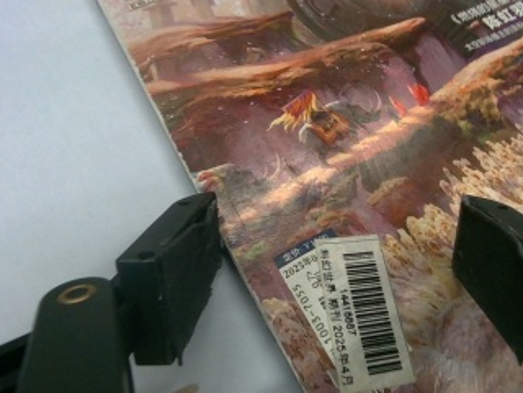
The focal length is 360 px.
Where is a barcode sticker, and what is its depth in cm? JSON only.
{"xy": [371, 311], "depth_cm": 8.7}
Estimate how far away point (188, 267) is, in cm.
7.1
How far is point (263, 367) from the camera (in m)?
0.093
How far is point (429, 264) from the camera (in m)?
0.094
